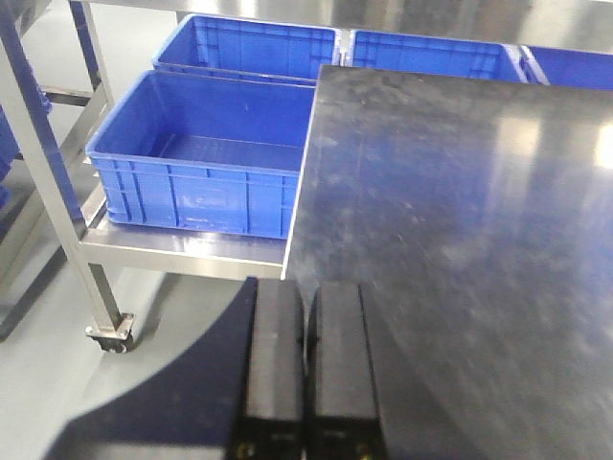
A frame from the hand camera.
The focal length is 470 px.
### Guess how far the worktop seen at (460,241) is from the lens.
Roughly 36.8 cm from the viewpoint.

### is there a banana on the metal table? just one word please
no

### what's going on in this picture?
a dark gripper is in front of a shiny metal table, with blue plastic crates sitting on metal racks behind it.

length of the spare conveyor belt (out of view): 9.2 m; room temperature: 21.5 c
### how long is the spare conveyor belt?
the spare conveyor belt is 9.2 m long.

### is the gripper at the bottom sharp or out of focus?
blurry and out of focus

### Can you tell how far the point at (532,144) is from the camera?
Approximately 47.8 cm.

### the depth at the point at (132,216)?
That's 93.2 cm.

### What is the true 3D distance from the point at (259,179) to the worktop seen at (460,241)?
That's roughly 50.6 cm.

